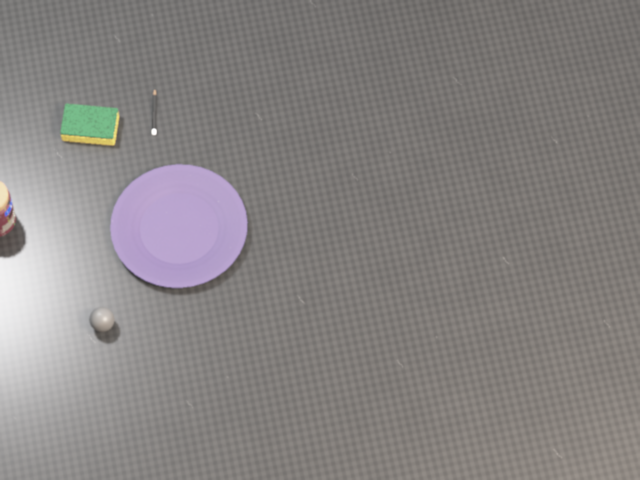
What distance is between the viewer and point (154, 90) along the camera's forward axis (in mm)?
4148

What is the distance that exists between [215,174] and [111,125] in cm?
20.7

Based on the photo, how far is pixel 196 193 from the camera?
13.316ft

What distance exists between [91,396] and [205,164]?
479 mm

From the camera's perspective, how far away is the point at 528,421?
388.4 centimetres

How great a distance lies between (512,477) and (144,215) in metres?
0.79

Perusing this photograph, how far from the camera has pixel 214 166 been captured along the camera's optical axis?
4.09 metres

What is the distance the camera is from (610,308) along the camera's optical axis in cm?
397.4

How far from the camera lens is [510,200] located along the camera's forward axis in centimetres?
406.3

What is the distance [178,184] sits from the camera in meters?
4.06

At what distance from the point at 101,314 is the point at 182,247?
20.0 cm

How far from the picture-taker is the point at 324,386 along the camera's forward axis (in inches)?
153.89

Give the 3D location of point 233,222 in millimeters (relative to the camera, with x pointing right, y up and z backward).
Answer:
(-151, 31, -4028)

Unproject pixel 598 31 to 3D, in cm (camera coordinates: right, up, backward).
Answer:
(50.9, 38.1, -421.2)
